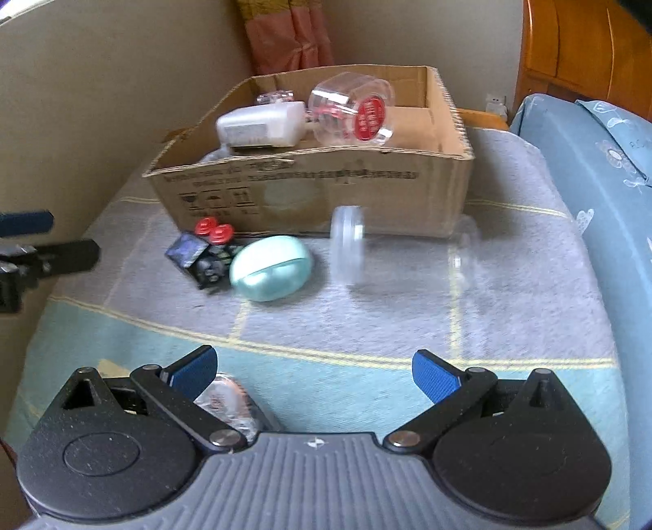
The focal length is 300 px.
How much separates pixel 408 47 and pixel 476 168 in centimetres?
94.5

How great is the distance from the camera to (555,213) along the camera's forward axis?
8.88 inches

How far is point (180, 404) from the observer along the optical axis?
0.07m

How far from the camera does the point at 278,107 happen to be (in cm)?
28.0

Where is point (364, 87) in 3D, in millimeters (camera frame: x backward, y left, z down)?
(-224, -41, -168)

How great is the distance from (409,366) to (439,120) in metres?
0.25

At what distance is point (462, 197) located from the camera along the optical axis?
18.1 cm

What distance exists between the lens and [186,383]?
0.10 m

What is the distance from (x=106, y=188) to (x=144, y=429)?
0.50 m

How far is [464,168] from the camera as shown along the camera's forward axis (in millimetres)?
163

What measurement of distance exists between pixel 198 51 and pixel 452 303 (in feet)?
2.50

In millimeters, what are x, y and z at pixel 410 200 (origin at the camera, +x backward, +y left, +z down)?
(-194, -63, -54)

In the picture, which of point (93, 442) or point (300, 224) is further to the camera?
point (300, 224)

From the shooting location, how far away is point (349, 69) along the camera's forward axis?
0.32 m

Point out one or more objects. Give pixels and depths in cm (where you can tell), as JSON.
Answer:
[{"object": "clear lidded jar", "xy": [349, 245]}, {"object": "mint oval case", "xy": [271, 267], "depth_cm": 20.7}, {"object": "cardboard box", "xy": [310, 184], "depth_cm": 20.0}]

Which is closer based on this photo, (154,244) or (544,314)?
(544,314)

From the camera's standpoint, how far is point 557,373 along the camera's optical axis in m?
0.15
